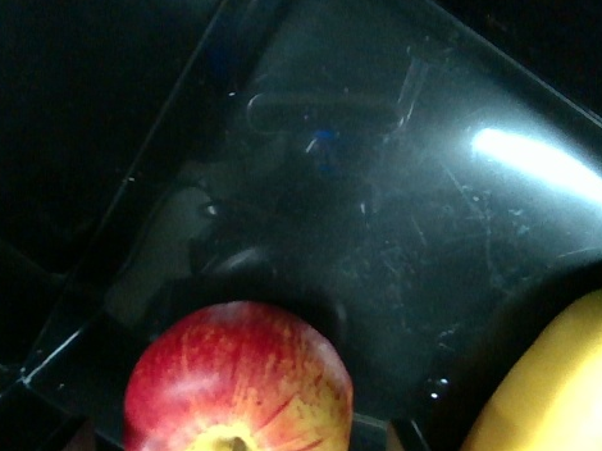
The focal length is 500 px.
Input: Along the horizontal axis of the image, is the apple left or right of the banana?
(A) left (B) right
Output: A
Input: In which vertical direction, as seen in the image, should the gripper move to get closer to the apple?
(A) up (B) down
Output: A
